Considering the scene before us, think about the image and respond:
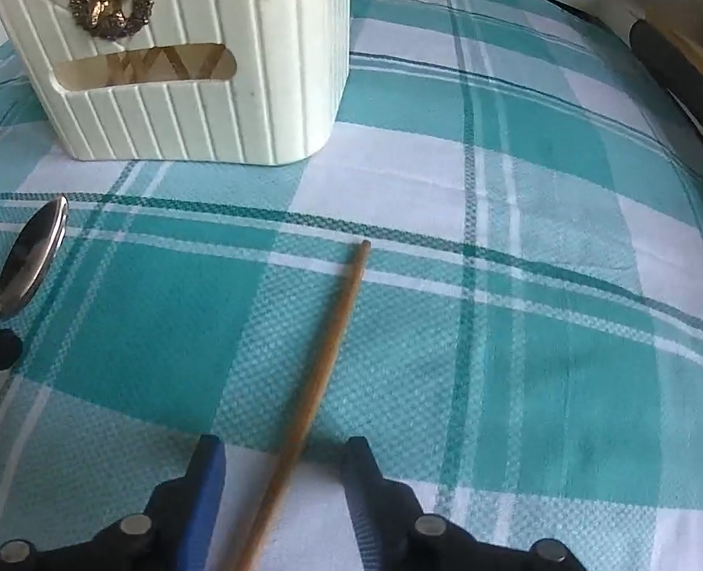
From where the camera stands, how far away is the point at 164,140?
0.179 m

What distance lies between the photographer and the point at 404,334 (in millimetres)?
146

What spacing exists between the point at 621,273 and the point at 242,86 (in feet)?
0.628

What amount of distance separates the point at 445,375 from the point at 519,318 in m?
0.042

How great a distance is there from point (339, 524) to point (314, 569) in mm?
16

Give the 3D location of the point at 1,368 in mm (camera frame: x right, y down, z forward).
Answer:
(-137, 29, 117)

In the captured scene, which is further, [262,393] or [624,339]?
[624,339]

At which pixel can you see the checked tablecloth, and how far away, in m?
[525, 344], 0.148 m

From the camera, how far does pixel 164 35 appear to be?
0.424 feet

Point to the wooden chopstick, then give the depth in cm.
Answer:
(310, 398), 13.0 cm

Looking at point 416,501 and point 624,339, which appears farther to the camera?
point 624,339

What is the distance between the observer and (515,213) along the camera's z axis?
0.610ft

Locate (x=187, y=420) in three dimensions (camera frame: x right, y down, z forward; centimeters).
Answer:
(-5.3, 4.4, 12.3)

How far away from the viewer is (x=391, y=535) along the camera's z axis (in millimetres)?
73

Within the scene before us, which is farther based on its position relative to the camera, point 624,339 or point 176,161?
point 176,161

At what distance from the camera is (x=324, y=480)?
0.117 metres

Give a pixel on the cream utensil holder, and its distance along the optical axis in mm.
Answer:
(222, 75), 151 mm

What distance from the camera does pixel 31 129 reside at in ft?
0.712

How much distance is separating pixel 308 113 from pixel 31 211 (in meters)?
0.155

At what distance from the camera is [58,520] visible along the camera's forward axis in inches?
3.77
